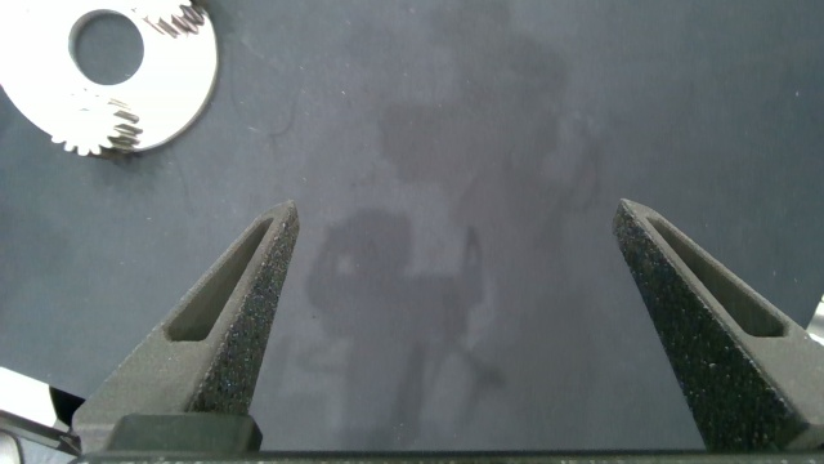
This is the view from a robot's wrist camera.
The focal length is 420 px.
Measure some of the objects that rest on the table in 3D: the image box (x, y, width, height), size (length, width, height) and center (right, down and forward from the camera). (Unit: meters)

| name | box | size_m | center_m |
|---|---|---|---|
| silver metal gear | [52, 94, 90, 62] | [0.043, 0.036, 0.032] | [-0.202, -0.068, 0.276] |

